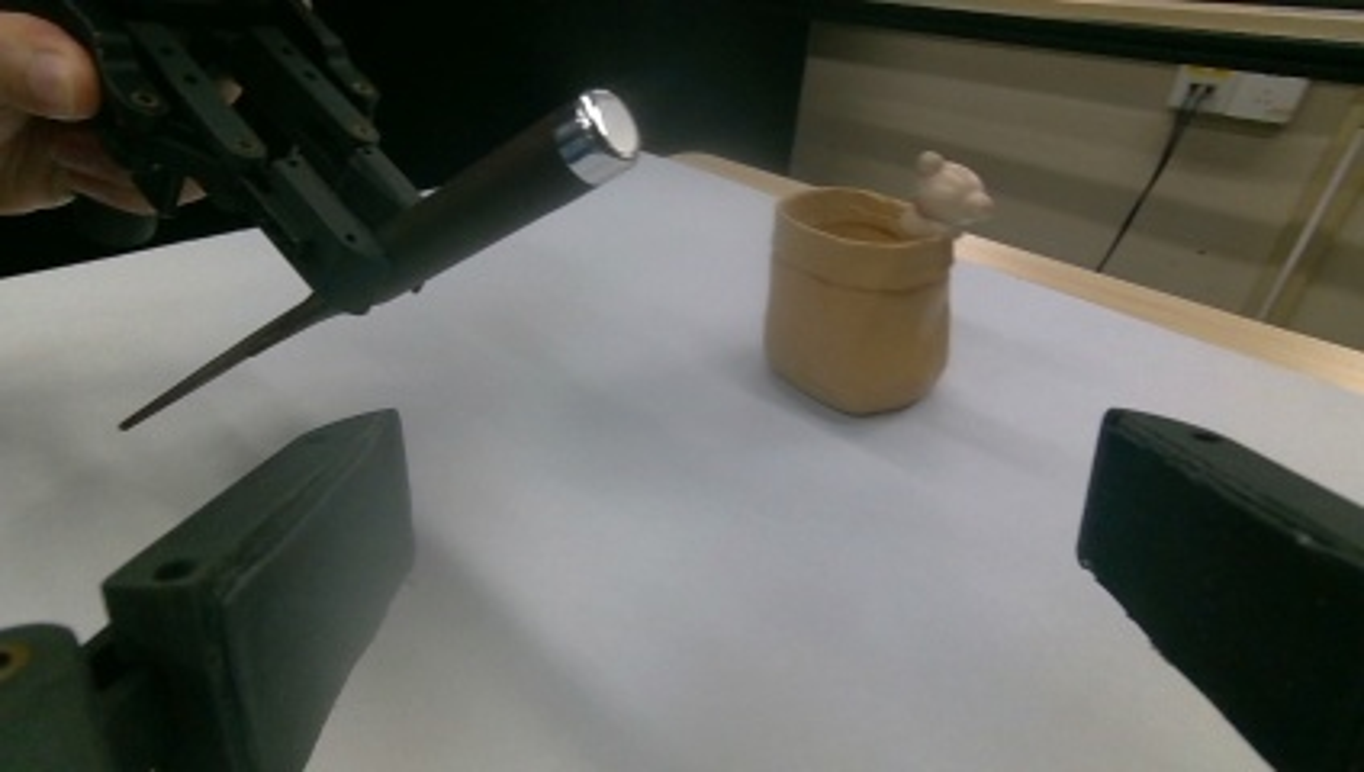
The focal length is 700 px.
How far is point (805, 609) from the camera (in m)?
0.221
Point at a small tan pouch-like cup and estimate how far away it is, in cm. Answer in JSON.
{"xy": [854, 339], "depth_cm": 28.7}
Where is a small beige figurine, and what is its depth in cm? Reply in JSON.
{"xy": [950, 201], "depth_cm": 27.1}
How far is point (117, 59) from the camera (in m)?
0.171
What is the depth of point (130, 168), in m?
0.176
